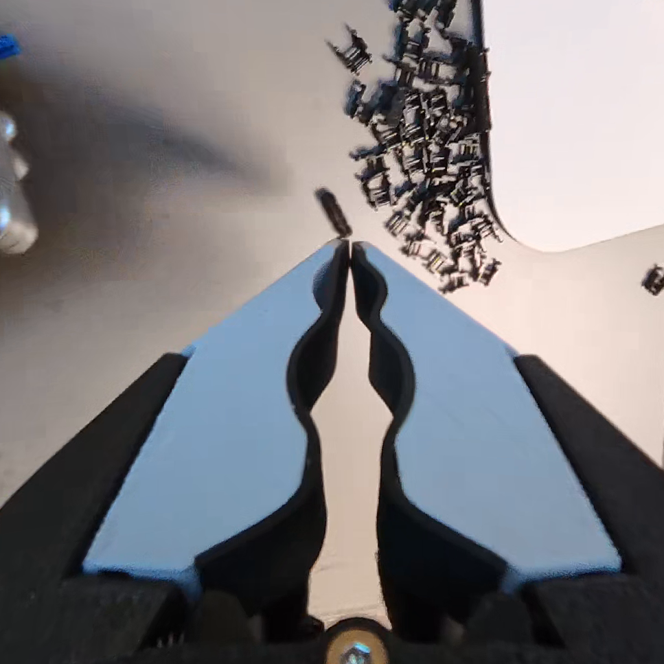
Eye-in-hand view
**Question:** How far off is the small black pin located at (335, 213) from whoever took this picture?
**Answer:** 173 millimetres

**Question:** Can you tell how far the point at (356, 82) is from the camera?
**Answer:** 161 millimetres

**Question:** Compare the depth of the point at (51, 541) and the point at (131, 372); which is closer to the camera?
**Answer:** The point at (51, 541)

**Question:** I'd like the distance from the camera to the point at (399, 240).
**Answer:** 185 millimetres

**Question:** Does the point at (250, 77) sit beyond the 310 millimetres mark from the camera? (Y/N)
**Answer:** N

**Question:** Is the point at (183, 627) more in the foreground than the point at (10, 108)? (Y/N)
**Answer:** Y

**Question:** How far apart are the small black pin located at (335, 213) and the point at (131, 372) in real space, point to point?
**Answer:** 83 millimetres

